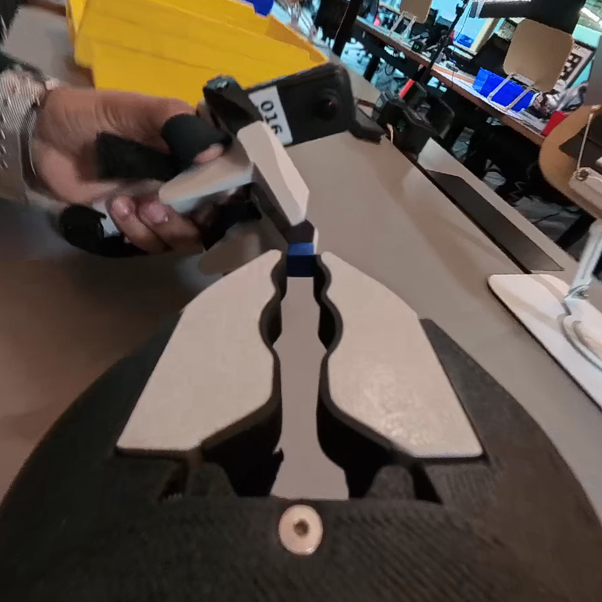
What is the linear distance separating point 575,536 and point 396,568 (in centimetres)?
2.9

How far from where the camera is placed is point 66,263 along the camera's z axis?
0.234 m

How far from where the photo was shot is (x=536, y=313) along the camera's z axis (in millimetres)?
404

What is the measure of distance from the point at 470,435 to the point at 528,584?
24mm

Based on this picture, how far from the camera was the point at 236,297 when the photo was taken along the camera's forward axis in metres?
0.103

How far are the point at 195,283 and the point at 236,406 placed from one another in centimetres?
20.2

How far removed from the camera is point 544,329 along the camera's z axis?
386mm

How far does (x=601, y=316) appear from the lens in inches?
17.79

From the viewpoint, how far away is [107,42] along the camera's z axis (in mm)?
363

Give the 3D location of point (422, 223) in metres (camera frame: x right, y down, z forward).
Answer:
(0.158, -0.105, 0.471)

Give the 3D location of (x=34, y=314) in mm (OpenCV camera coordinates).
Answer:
(-148, 6, 205)

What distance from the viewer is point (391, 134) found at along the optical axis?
683mm

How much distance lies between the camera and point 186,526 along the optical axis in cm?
5.3

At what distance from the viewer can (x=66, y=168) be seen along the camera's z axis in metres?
0.208

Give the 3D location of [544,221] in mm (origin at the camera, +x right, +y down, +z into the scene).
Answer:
(1793, -604, 2657)

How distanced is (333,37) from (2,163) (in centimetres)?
476.8

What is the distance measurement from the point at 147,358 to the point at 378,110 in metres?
0.795
